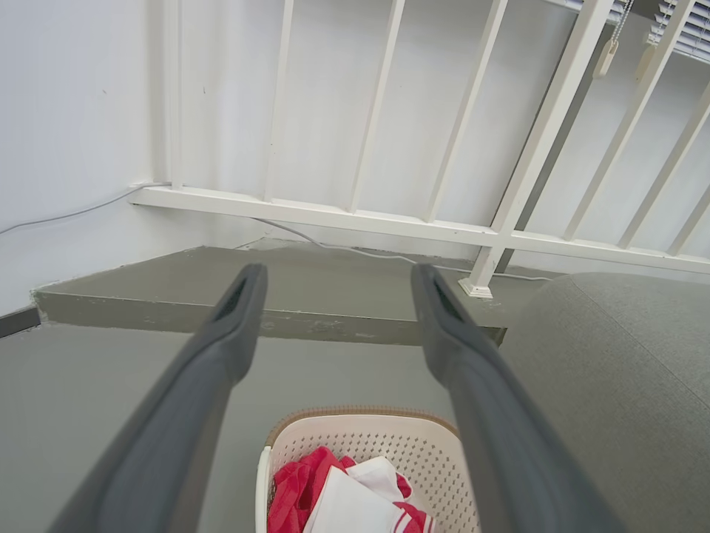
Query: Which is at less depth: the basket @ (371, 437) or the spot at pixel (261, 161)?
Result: the basket @ (371, 437)
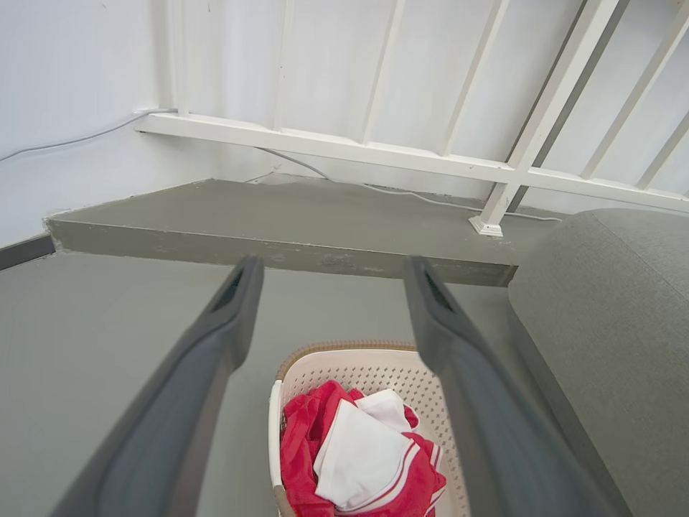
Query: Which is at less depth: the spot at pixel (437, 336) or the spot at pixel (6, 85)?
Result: the spot at pixel (437, 336)
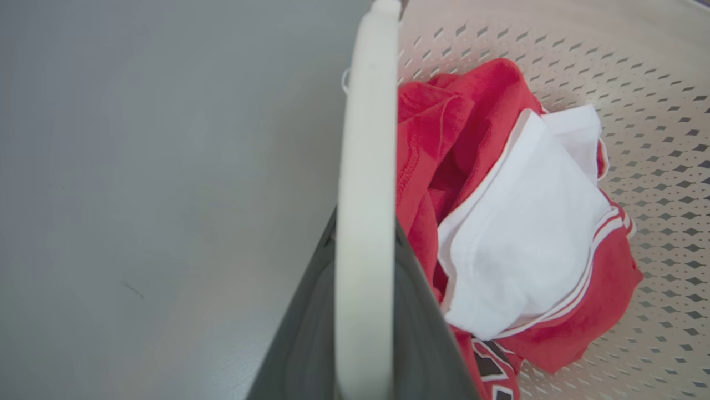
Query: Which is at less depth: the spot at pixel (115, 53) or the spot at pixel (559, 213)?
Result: the spot at pixel (559, 213)
